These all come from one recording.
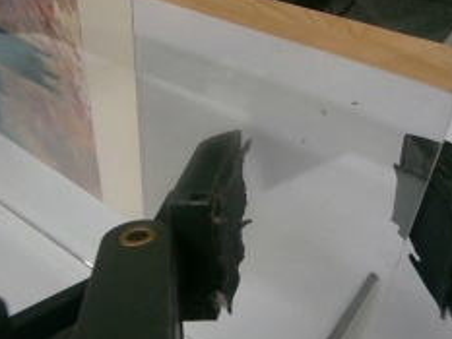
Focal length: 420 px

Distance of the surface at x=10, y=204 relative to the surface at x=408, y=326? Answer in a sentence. The distance of the surface at x=408, y=326 from the surface at x=10, y=204 is about 22 cm.
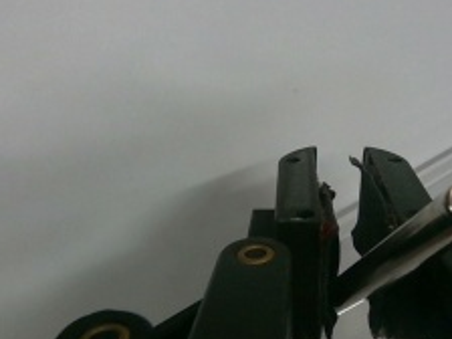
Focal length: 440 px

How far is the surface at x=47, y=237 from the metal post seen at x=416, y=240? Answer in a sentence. The distance of the surface at x=47, y=237 from the metal post seen at x=416, y=240 is about 9 cm.
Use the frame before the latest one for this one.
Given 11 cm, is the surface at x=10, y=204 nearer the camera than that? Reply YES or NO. NO
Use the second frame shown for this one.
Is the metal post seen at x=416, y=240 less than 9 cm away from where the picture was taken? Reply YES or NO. YES
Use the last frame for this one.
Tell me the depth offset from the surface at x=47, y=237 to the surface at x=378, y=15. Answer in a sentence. The surface at x=378, y=15 is more remote from the camera than the surface at x=47, y=237 by 6 cm.
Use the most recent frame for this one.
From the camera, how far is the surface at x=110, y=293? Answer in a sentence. The surface at x=110, y=293 is at a depth of 11 cm.
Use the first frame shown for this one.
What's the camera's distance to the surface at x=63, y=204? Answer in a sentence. From where the picture was taken, the surface at x=63, y=204 is about 25 cm away.
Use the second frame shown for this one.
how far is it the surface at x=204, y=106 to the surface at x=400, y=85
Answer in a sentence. Between the surface at x=204, y=106 and the surface at x=400, y=85, the distance is 7 cm.
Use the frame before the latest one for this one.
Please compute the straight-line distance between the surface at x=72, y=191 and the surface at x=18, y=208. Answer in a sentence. The direct distance between the surface at x=72, y=191 and the surface at x=18, y=208 works out to 3 cm.
